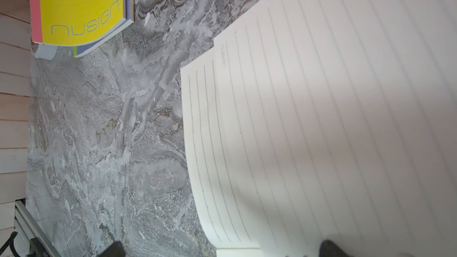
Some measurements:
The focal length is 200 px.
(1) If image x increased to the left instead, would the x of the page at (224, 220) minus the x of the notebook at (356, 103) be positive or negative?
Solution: positive
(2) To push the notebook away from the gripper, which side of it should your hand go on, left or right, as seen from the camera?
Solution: left
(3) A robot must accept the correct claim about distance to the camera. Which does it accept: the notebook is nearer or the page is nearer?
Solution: the notebook is nearer
